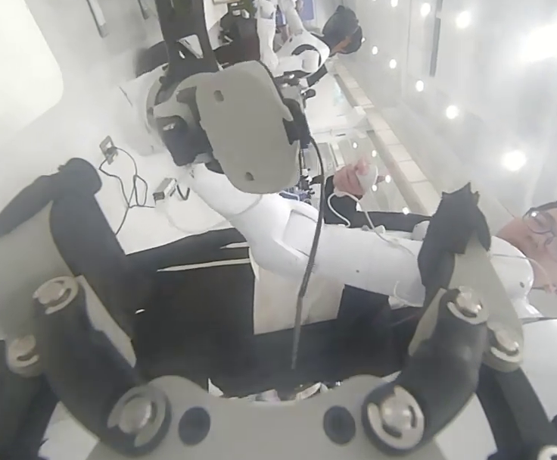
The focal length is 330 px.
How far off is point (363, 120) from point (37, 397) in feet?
22.632

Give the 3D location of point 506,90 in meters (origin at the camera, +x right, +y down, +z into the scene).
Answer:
(3.109, -1.928, 4.390)

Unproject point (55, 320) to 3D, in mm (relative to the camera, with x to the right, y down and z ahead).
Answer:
(-48, 19, 76)

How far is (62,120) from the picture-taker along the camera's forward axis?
144.1cm

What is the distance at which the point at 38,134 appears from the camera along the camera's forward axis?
1.304 metres

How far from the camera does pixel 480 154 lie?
16.735 ft

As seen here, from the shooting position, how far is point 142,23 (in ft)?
7.295

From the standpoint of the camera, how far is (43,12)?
1348 mm

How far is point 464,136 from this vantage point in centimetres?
526.2

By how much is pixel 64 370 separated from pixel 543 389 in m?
0.365

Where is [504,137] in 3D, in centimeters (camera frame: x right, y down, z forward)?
(319.0, -134.2, 464.4)

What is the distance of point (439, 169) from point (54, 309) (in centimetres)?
642.0

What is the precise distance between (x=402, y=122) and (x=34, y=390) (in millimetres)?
7055

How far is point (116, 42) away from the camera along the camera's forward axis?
1879mm

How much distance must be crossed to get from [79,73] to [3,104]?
1.461 m

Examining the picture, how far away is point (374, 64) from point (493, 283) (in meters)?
7.513

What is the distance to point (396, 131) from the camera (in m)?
6.404

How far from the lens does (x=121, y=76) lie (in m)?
1.931
